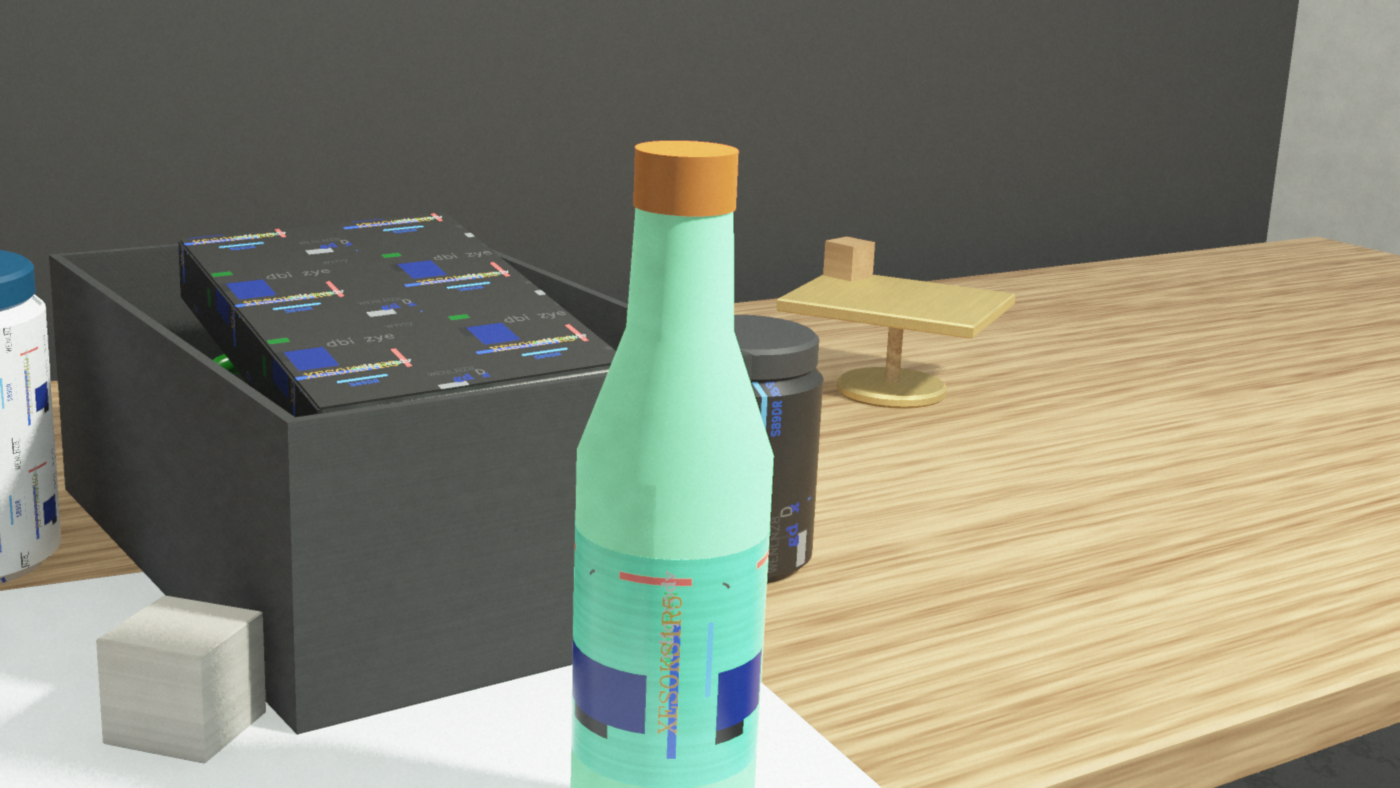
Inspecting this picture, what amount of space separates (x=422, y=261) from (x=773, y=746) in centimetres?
29.1

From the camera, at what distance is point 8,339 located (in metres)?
0.728

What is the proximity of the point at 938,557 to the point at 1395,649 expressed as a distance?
0.205 metres

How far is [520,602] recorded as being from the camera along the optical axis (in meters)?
0.676

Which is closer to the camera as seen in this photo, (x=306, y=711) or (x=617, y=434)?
(x=617, y=434)

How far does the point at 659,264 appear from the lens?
19.63 inches

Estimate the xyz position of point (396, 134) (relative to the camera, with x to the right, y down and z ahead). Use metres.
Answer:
(-0.210, -0.179, 1.197)

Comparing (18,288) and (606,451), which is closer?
(606,451)

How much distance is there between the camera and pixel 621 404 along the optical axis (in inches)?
20.00

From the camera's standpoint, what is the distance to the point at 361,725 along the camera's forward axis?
643 mm

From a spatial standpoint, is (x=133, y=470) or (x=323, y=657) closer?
(x=323, y=657)

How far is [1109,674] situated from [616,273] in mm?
686

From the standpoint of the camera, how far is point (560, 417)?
0.665m

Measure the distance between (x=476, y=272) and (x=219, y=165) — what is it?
41.8 centimetres

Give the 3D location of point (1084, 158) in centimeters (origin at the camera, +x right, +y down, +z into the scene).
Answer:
(34.7, -21.2, 156.2)

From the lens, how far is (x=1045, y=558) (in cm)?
83.3

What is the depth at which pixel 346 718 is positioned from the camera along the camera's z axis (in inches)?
25.37
